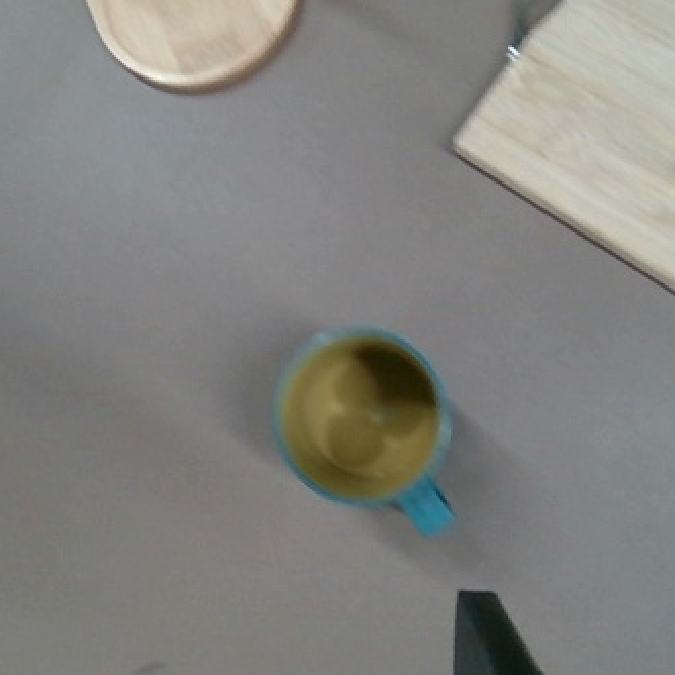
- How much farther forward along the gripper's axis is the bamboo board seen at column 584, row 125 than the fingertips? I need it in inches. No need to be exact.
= 12
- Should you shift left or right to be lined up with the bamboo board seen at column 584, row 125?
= right
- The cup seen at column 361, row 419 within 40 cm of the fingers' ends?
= Yes
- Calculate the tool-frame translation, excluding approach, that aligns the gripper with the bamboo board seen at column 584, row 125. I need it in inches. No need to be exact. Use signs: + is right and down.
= (7, -6)
